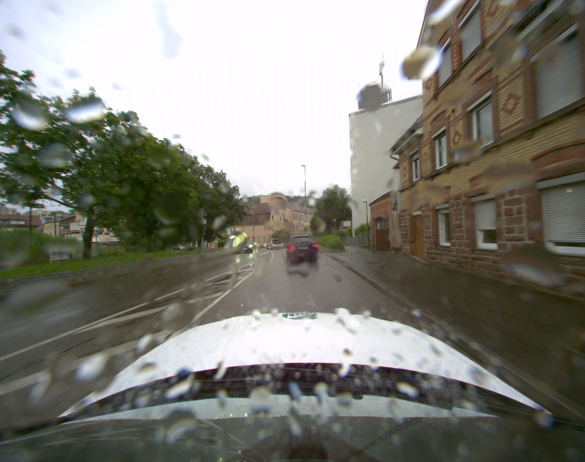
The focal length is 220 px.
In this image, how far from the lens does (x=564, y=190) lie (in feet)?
14.8

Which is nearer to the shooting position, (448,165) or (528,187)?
(528,187)

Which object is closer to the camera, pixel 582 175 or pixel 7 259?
pixel 582 175

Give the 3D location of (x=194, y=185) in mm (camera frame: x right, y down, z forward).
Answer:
(-11826, -4973, 25271)

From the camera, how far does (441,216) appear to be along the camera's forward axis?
8747 millimetres

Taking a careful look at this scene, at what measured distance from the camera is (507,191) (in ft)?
18.2

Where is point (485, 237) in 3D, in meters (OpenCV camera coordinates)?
(5.84, 0.23, 6.78)

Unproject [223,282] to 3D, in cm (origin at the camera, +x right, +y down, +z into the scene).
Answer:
(-232, 163, 690)

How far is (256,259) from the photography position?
14.1 metres

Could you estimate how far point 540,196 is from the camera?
16.2 ft

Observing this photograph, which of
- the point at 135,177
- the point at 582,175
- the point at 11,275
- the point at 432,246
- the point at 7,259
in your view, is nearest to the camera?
the point at 582,175

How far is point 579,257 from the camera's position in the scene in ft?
13.5

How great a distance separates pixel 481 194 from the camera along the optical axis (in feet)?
21.1

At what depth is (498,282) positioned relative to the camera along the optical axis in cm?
544

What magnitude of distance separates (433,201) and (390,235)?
4.91 m

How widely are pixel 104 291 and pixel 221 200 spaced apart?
84.3ft

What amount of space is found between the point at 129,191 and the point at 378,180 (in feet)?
83.7

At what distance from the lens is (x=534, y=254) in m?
4.93

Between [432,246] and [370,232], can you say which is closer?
[432,246]

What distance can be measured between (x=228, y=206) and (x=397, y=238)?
25.5 metres

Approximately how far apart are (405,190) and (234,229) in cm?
5623

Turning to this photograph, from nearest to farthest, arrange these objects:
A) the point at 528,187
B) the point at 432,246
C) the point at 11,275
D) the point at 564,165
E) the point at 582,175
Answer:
the point at 582,175 < the point at 564,165 < the point at 528,187 < the point at 11,275 < the point at 432,246

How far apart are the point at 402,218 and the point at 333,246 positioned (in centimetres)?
687
